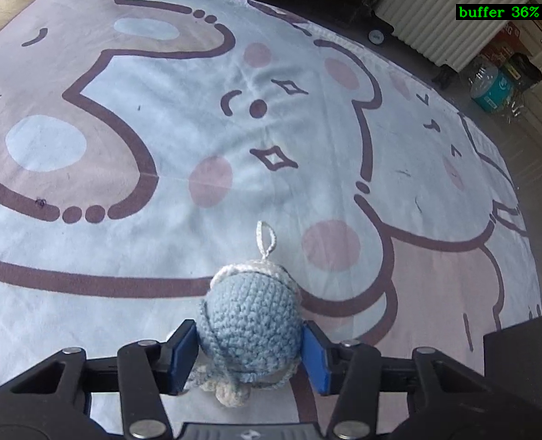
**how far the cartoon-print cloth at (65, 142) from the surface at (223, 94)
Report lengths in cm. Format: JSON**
{"value_cm": 13.4}

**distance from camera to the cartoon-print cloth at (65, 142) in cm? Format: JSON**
{"value_cm": 19.9}

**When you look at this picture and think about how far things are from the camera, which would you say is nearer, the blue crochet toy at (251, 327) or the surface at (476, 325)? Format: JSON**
{"value": "blue crochet toy at (251, 327)"}

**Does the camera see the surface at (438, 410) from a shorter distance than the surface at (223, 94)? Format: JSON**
{"value": true}

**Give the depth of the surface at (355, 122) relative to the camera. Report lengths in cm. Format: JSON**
{"value_cm": 33.0}

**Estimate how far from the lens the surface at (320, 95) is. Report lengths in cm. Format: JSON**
{"value_cm": 32.8}

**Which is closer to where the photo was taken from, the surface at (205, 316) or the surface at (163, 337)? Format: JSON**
{"value": "surface at (205, 316)"}

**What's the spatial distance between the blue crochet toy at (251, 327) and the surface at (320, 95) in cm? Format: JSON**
{"value_cm": 26.6}

